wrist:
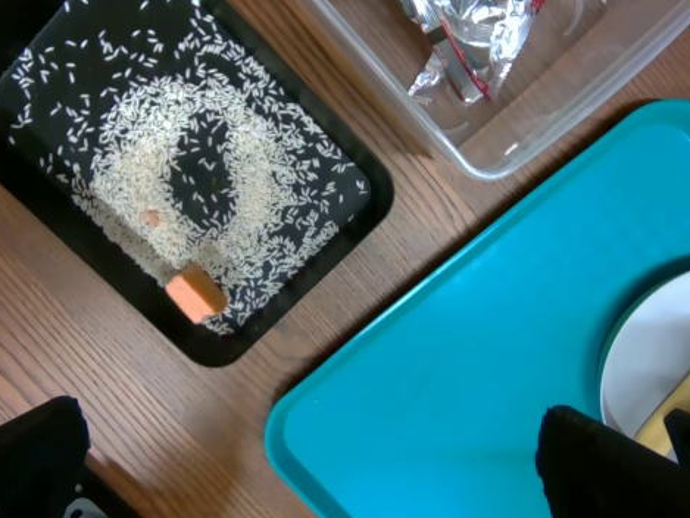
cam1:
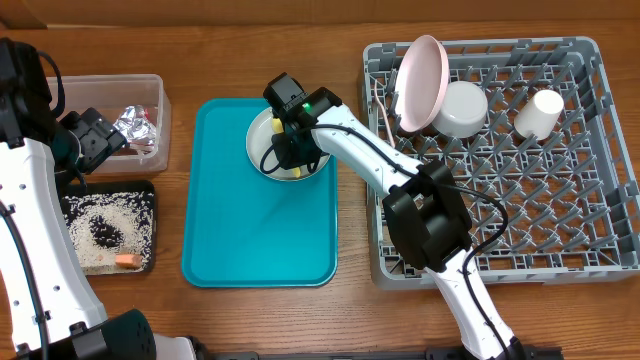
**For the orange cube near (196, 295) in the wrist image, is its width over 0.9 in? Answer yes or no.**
yes

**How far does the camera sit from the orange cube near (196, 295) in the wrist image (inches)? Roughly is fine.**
It's 13 in away.

